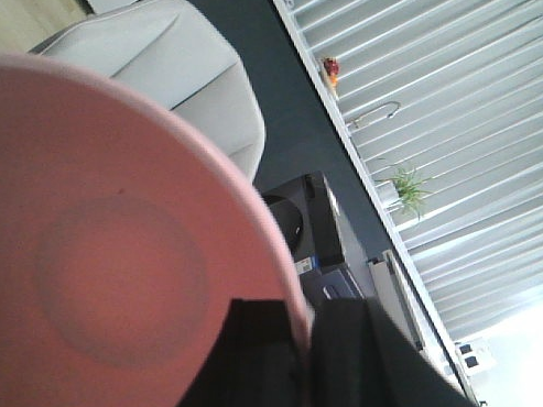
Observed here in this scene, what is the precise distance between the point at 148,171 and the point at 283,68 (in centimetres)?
323.7

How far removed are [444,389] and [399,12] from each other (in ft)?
12.33

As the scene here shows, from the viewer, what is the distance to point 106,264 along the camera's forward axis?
0.17 meters

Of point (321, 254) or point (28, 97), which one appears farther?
point (321, 254)

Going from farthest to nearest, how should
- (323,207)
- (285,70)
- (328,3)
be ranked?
(328,3) → (285,70) → (323,207)

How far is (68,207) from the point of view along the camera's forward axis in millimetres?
165

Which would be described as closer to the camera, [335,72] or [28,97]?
[28,97]

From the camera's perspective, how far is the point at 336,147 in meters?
3.61

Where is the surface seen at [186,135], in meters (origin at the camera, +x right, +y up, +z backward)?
(-0.019, 0.015, -0.124)

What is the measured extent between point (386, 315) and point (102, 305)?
4.04 inches

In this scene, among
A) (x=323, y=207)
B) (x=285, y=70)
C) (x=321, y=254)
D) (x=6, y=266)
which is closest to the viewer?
(x=6, y=266)

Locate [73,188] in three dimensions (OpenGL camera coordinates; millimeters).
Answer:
(-58, 4, -162)

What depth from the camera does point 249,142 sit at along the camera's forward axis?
1119 mm

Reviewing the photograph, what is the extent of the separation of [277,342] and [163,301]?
0.08 meters

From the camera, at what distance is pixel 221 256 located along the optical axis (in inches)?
6.28

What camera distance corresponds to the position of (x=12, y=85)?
133mm

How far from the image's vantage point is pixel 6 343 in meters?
0.17

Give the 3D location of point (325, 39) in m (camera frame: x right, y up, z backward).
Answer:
(0.361, 1.101, -3.600)

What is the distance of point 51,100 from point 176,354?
0.08m

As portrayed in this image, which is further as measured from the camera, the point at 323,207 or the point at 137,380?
the point at 323,207

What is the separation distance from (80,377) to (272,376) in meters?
0.11

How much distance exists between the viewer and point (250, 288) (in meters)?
0.15

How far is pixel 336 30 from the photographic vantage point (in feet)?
11.72
